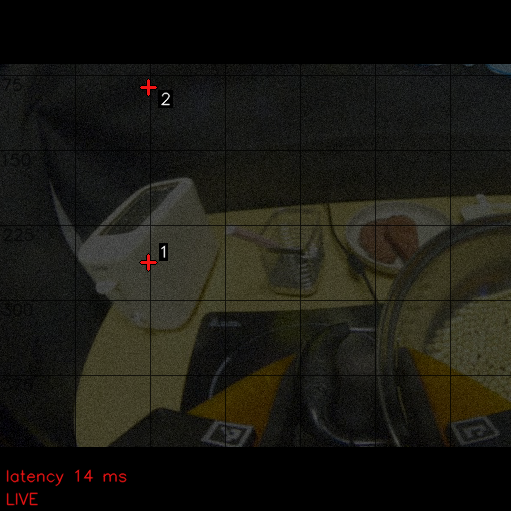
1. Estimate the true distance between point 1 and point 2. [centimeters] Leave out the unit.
43.9
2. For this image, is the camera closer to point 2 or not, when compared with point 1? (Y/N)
N
